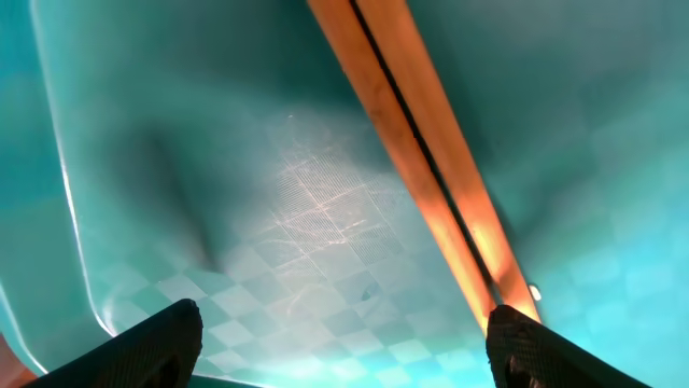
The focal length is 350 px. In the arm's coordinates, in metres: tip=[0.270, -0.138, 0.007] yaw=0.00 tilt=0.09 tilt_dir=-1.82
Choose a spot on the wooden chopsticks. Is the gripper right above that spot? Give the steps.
Wooden chopsticks: pixel (432, 171)
Going straight down, the gripper lands at: (343, 285)
Offset right in the image ≈ 0.021 m
Offset up in the image ≈ 0.040 m
Image right, in the arm's axes = (cos(yaw), sin(yaw)) = (cos(0.00), sin(0.00)) = (1.000, 0.000)
Image up, in the arm's axes = (-sin(yaw), cos(yaw)) = (0.000, 1.000)
Move = offset right × image right + offset up × image up = 0.021 × (1.000, 0.000) + 0.040 × (0.000, 1.000) = (0.021, 0.040) m
Goal = tip + move = (0.270, -0.138) + (0.021, 0.040) = (0.291, -0.098) m
Length of the move = √(0.021² + 0.040²) = 0.045 m
Lined up (within 0.02 m)? 0.045 ≥ 0.02, so no
